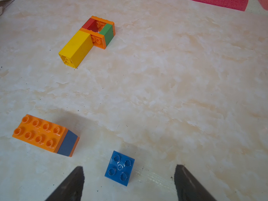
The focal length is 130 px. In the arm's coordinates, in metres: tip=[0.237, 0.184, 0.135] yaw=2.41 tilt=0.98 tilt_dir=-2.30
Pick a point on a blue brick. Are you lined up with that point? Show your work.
Blue brick: at (120, 168)
Going straight down, the gripper lands at: (129, 176)
Offset right in the image ≈ -0.012 m
Offset up in the image ≈ 0.008 m
Image right, in the arm's axes = (cos(yaw), sin(yaw)) = (cos(2.41), sin(2.41)) = (-0.744, 0.668)
Image up, in the arm's axes = (-sin(yaw), cos(yaw)) = (-0.668, -0.744)
Move = offset right * image right + offset up * image up = -0.012 * (-0.744, 0.668) + 0.008 * (-0.668, -0.744) = (0.004, -0.014) m
Target = tip + move = (0.237, 0.184) + (0.004, -0.014) = (0.241, 0.170) m
Length of the move = sqrt(0.004^2 + (-0.014)^2) = 0.015 m
Lined up (within 0.02 m)? 0.015 < 0.02, so yes
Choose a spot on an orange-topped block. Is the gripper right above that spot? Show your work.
Orange-topped block: at (44, 134)
Going straight down, the gripper lands at: (129, 176)
Offset right in the image ≈ -0.114 m
Offset up in the image ≈ 0.045 m
Image right, in the arm's axes = (cos(yaw), sin(yaw)) = (cos(2.41), sin(2.41)) = (-0.744, 0.668)
Image up, in the arm's axes = (-sin(yaw), cos(yaw)) = (-0.668, -0.744)
Move = offset right * image right + offset up * image up = -0.114 * (-0.744, 0.668) + 0.045 * (-0.668, -0.744) = (0.055, -0.110) m
Target = tip + move = (0.237, 0.184) + (0.055, -0.110) = (0.292, 0.074) m
Length of the move = sqrt(0.055^2 + (-0.110)^2) = 0.123 m
Lined up (within 0.02 m)? 0.123 >= 0.02, so no
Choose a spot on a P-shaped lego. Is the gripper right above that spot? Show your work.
P-shaped lego: at (87, 40)
Going straight down, the gripper lands at: (129, 176)
Offset right in the image ≈ -0.098 m
Offset up in the image ≈ 0.259 m
Image right, in the arm's axes = (cos(yaw), sin(yaw)) = (cos(2.41), sin(2.41)) = (-0.744, 0.668)
Image up, in the arm's axes = (-sin(yaw), cos(yaw)) = (-0.668, -0.744)
Move = offset right * image right + offset up * image up = -0.098 * (-0.744, 0.668) + 0.259 * (-0.668, -0.744) = (-0.100, -0.258) m
Target = tip + move = (0.237, 0.184) + (-0.100, -0.258) = (0.137, -0.074) m
Length of the move = sqrt((-0.100)^2 + (-0.258)^2) = 0.277 m
Lined up (within 0.02 m)? 0.277 >= 0.02, so no
